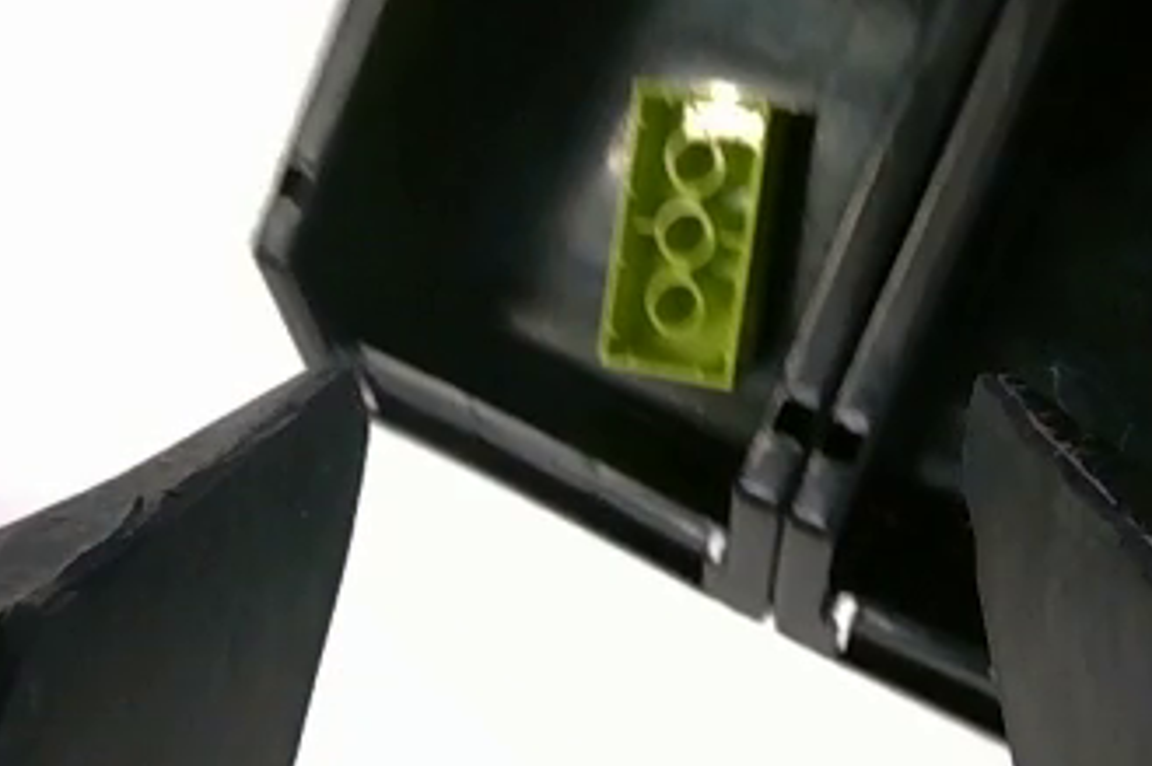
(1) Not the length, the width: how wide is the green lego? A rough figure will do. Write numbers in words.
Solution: Three centimetres.
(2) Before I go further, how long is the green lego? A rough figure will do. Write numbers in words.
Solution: Seven centimetres.
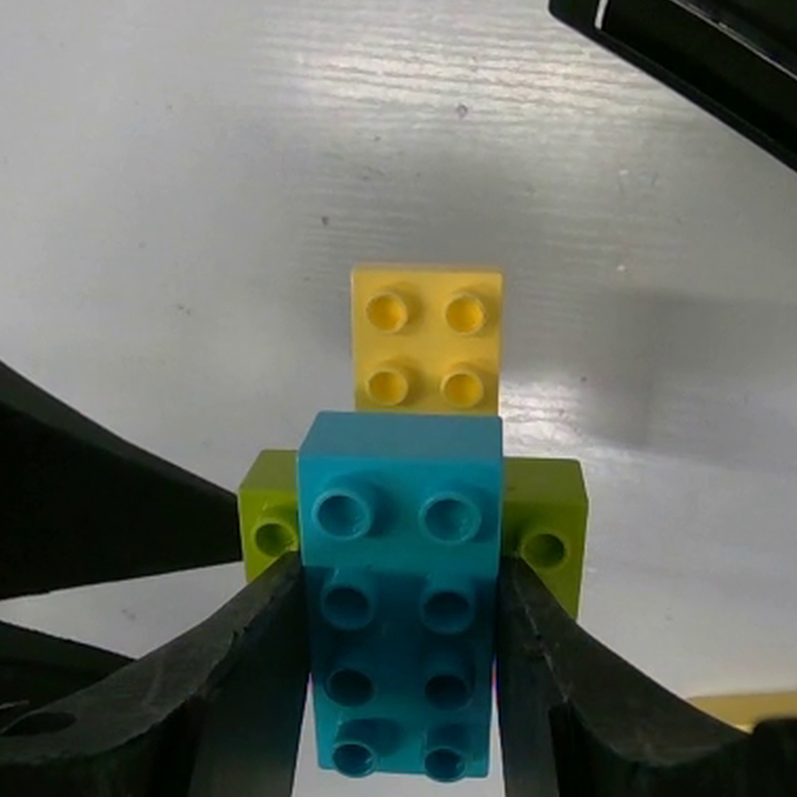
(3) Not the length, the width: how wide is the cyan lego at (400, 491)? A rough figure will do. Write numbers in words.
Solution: Three centimetres.
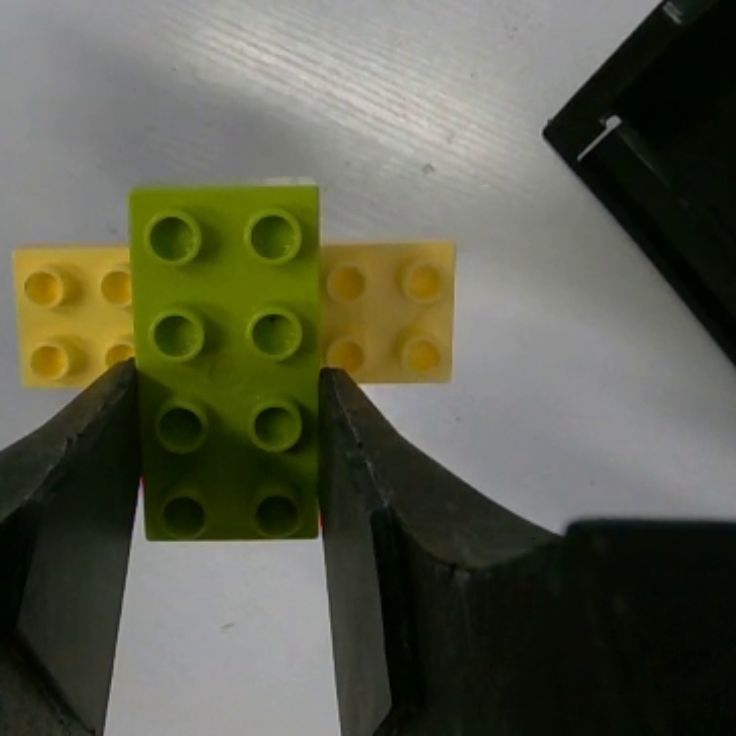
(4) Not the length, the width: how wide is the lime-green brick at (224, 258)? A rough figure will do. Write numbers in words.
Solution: Three centimetres.
